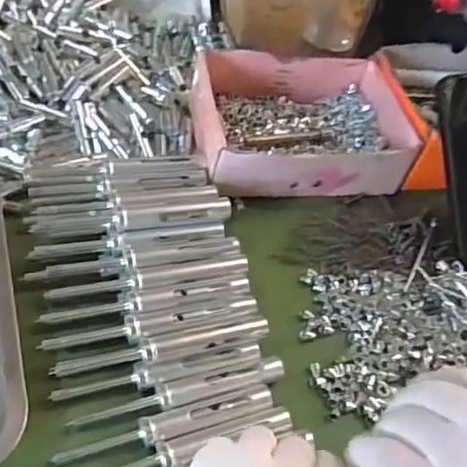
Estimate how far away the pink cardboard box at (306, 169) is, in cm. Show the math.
Edge pixels: (193, 137), (421, 139)
Actual size ≈ 20.6 cm
Size in the image = √((421 − 193)² + (139 − 137)²) = 228 px
Focal length ≈ 550 px
Depth = focal length × actual size / size in the image = 550 × 20.6 / 228 = 49.7 cm
